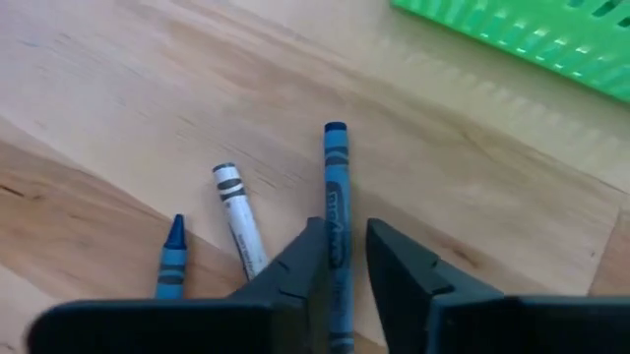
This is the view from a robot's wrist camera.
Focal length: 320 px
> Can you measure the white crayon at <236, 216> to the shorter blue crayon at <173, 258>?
25mm.
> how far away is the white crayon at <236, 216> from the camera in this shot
107mm.
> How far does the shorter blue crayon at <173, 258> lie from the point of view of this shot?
106mm.
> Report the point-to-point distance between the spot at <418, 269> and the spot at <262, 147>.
71mm.
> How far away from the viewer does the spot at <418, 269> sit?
69mm.
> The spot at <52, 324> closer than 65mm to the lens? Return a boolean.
True
